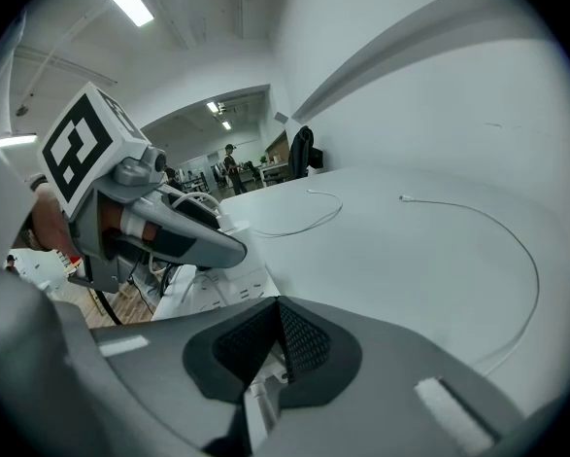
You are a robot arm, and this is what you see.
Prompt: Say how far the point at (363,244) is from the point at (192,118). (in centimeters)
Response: 580.3 centimeters

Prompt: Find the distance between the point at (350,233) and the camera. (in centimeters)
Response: 23.3 centimeters

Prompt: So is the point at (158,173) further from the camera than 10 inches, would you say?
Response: nope

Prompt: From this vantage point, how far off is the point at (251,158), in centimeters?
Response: 469.9 centimeters

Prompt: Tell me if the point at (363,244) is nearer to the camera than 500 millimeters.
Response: yep

